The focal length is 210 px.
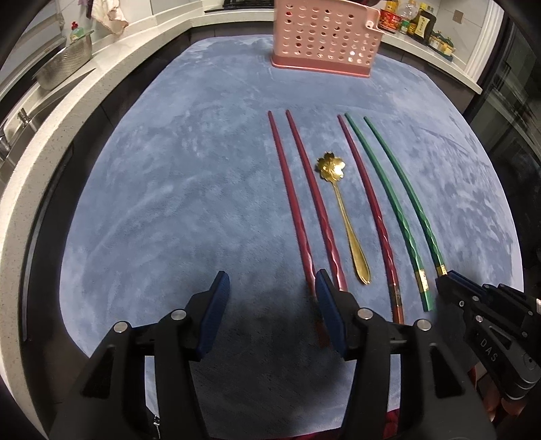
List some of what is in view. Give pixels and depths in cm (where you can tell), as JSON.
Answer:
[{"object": "pink perforated utensil basket", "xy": [321, 37]}, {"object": "steel colander", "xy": [64, 64]}, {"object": "cloth", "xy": [168, 202], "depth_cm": 17.2}]

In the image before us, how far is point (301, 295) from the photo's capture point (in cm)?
14.3

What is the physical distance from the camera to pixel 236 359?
0.401 ft

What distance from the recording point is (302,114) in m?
0.225

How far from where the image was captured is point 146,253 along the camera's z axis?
0.152m

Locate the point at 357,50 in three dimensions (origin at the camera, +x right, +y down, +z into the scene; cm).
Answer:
(14.7, -28.7, 24.2)

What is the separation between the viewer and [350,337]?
0.065m

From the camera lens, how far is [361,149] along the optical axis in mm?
206

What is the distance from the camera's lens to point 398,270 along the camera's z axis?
0.151 m

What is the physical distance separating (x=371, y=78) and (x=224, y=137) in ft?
1.027

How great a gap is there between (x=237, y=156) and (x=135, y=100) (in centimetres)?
36.6

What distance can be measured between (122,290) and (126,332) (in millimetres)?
106

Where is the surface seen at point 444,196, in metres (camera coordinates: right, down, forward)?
(0.208, -0.028, 0.186)

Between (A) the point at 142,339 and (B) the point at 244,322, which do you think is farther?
(B) the point at 244,322

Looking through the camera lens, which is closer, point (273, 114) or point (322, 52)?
point (273, 114)

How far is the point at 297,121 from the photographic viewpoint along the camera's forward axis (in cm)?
21.9

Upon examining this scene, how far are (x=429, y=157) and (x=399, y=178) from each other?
3.34 inches

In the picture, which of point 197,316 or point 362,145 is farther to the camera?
point 362,145
